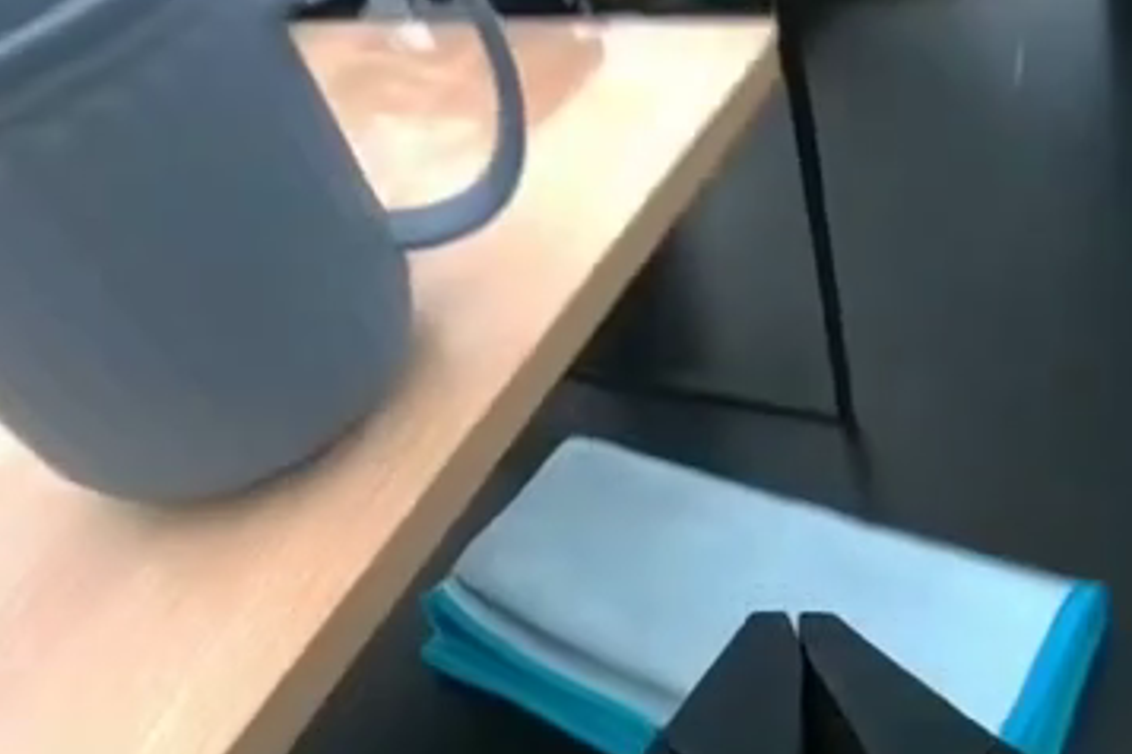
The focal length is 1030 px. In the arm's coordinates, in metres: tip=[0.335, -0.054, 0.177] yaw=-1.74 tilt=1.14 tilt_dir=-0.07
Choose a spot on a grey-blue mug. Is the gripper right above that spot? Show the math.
Grey-blue mug: pixel (96, 226)
Going straight down, the gripper lands: below the picture
Gap right in the picture ≈ -0.099 m
Gap up in the picture ≈ 0.075 m
Picture right, in the arm's axes = (cos(yaw), sin(yaw)) = (cos(-1.74), sin(-1.74)) = (-0.168, -0.986)
Picture up, in the arm's axes = (-sin(yaw), cos(yaw)) = (0.986, -0.168)
Move = gap right · picture right + gap up · picture up = -0.099 · (-0.168, -0.986) + 0.075 · (0.986, -0.168) = (0.091, 0.085) m
Goal = tip + move = (0.335, -0.054) + (0.091, 0.085) = (0.426, 0.031) m
Length of the move = √(0.091² + 0.085²) = 0.125 m
Lined up (within 0.02 m)? 0.125 ≥ 0.02, so no
